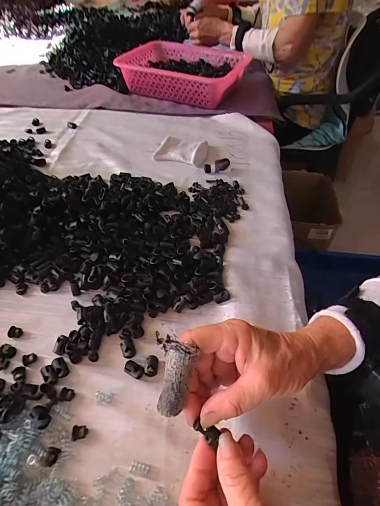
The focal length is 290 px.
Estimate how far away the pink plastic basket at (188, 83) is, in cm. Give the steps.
Edge pixels: (114, 59), (241, 79)
Actual size ~ 30.2 cm
Apparent size = sqrt((241 - 114)**2 + (79 - 59)**2) = 129 px
Depth = focal length * actual size / apparent size = 290 * 30.2 / 129 = 67.9 cm
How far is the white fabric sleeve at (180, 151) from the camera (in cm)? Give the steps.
Edge pixels: (158, 147), (207, 155)
Actual size ~ 9.5 cm
Apparent size = sqrt((207 - 158)**2 + (155 - 147)**2) = 50 px
Depth = focal length * actual size / apparent size = 290 * 9.5 / 50 = 55.1 cm
